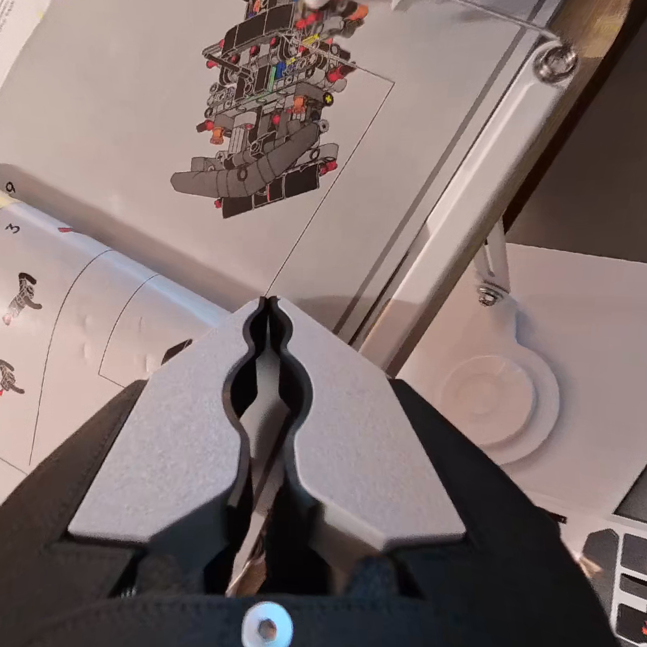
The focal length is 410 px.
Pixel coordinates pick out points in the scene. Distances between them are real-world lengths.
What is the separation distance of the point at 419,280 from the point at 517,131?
0.180ft

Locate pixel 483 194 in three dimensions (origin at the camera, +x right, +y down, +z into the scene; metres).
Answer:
(0.050, -0.041, 0.144)

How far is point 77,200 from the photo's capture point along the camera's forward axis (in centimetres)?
16.6

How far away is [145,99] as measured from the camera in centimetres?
16.8

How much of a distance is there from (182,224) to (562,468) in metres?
0.244

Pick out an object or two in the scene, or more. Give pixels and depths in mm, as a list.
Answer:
- curled page (2, 305): 140 mm
- instruction booklet (151, 67): 170 mm

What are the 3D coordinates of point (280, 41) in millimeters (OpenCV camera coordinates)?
(-19, -111, 167)

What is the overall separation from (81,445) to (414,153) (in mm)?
144

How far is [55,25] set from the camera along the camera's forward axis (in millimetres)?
176

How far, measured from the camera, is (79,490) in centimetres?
6.3

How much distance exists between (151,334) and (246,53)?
0.119m

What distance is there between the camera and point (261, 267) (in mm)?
159

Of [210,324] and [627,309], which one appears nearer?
[210,324]

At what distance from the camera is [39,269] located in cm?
14.0

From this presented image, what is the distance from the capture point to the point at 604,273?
0.932 ft

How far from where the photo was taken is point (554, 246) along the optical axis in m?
0.317
